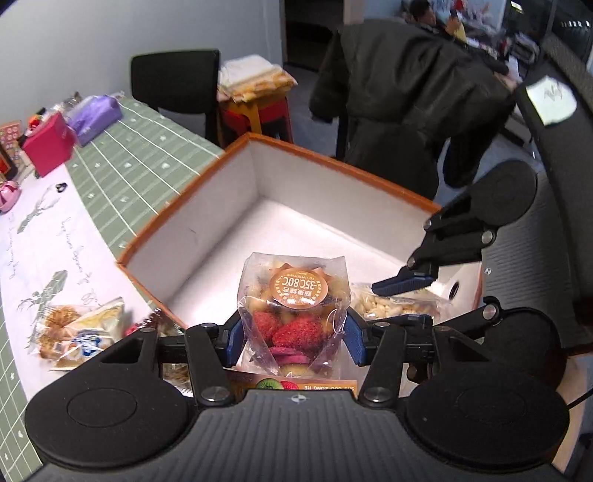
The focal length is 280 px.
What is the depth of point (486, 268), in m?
0.107
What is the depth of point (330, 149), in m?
1.547
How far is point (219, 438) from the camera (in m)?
0.045
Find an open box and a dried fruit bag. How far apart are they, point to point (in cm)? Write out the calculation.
Open box: at (208, 223), depth ≈ 31.4 cm
Dried fruit bag: at (295, 315), depth ≈ 12.9 cm
Offset across the image ≈ 12.1 cm
Depth offset = 31.4 − 12.9 = 18.5 cm
Total distance = √(offset across the image² + depth offset²) = √(12.1² + 18.5²) = 22.1 cm
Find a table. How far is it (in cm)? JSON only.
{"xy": [148, 163], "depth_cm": 46.5}
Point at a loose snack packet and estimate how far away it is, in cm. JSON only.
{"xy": [80, 330], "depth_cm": 22.8}
